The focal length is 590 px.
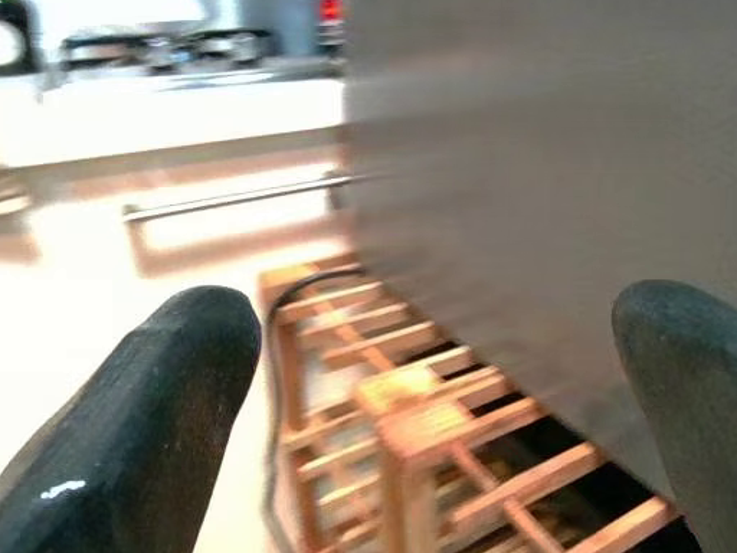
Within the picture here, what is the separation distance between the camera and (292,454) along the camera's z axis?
0.613m

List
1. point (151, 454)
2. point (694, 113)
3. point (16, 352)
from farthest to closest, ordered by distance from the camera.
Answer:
point (16, 352)
point (694, 113)
point (151, 454)

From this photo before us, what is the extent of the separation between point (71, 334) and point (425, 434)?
31.5 cm

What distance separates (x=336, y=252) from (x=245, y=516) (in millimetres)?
311

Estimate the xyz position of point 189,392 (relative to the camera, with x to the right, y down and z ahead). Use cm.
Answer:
(-2.2, 1.4, 7.4)

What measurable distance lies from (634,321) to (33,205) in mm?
454

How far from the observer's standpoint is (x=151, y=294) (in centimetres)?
50.7

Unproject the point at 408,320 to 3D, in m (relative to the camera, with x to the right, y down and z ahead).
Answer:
(0.033, 0.036, 0.484)

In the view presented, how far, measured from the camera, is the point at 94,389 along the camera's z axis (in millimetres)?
68

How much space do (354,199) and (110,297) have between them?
8.78 inches

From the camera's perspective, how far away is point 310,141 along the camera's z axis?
1.717 feet

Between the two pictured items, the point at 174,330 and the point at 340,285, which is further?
the point at 340,285

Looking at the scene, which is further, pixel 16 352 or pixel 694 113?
pixel 16 352

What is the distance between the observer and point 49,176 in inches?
17.17

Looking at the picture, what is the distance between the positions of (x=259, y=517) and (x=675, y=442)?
2.123 ft

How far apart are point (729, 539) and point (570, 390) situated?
27.6 centimetres

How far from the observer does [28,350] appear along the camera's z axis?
476mm

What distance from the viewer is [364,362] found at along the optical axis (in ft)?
1.365

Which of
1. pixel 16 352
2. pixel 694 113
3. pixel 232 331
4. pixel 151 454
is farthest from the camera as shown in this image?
pixel 16 352

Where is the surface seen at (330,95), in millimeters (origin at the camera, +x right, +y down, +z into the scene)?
(-33, -157, 507)

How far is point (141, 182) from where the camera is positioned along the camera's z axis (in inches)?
18.47

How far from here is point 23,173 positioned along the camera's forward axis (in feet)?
1.399

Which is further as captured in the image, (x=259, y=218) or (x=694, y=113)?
(x=259, y=218)
